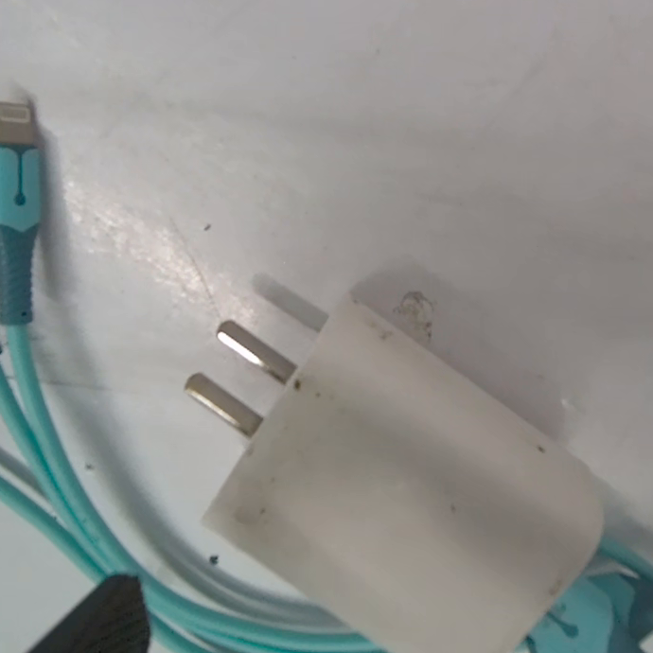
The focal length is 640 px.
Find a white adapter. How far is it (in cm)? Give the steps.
Pixel: (422, 513)
Edge pixels: (302, 592), (456, 372)
Apparent span = √((456 − 302)² + (592 − 372)²) = 269 px
Physical span ≈ 4.7 cm
Distance = focal length × physical span / apparent span = 640 × 4.7 / 269 = 11.2 cm
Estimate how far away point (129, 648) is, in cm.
9.2
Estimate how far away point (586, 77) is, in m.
0.117
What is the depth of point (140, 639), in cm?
9.7
